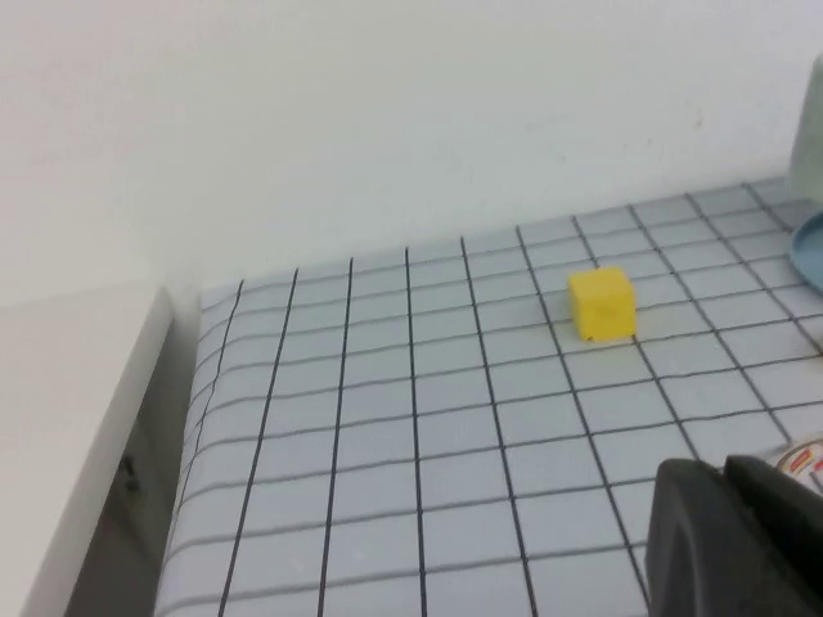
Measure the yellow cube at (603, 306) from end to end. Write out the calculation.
Physical span ≈ 4.8 cm
Edges: (597, 267), (609, 340)
Span in the image = √((609 − 597)² + (340 − 267)²) = 74 px
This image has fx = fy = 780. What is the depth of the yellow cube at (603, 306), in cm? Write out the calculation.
Distance from the camera = focal length × physical span ÷ span in the image = 780 × 4.8 ÷ 74 = 50.6 cm
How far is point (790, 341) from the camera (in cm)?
48.2
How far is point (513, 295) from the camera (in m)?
0.586
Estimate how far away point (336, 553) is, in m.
0.388
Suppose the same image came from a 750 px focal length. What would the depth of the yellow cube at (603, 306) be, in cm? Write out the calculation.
Distance from the camera = focal length × physical span ÷ span in the image = 750 × 4.8 ÷ 74 = 48.6 cm
